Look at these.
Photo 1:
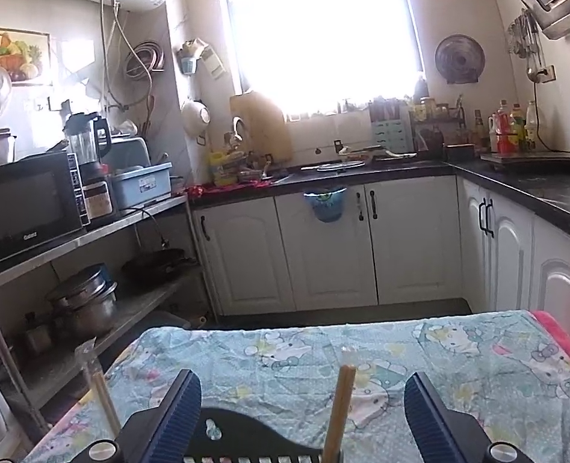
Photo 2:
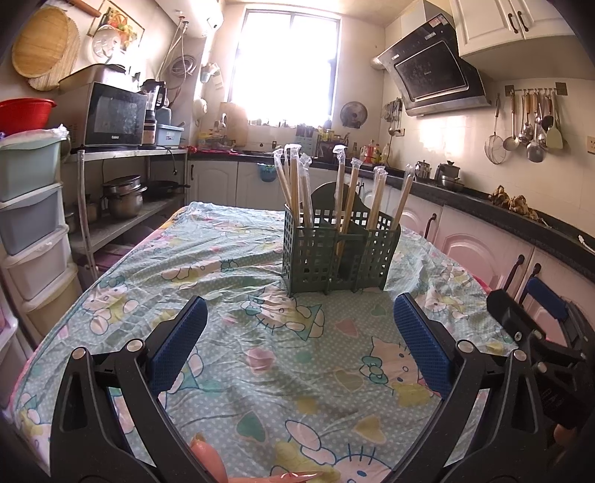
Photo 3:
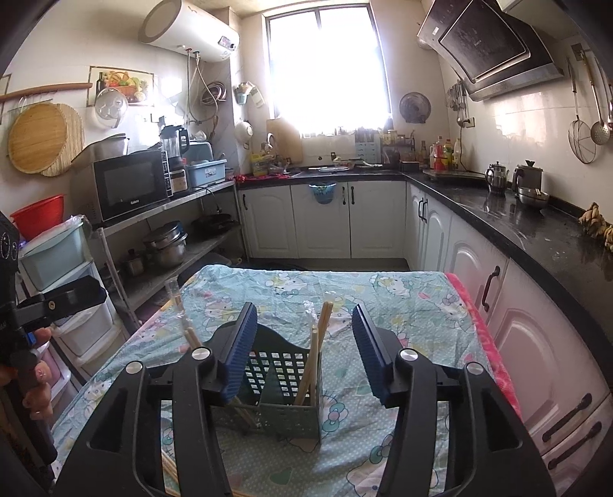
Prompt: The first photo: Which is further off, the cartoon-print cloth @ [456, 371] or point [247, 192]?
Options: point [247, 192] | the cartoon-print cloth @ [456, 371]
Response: point [247, 192]

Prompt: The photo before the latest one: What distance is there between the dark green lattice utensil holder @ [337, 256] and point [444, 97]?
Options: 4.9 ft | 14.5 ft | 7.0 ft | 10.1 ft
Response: 4.9 ft

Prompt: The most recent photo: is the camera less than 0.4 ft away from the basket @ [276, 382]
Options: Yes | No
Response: No

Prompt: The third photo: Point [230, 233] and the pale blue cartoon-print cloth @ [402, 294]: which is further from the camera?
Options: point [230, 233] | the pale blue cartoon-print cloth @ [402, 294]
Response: point [230, 233]

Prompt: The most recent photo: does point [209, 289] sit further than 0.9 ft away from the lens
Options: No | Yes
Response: Yes

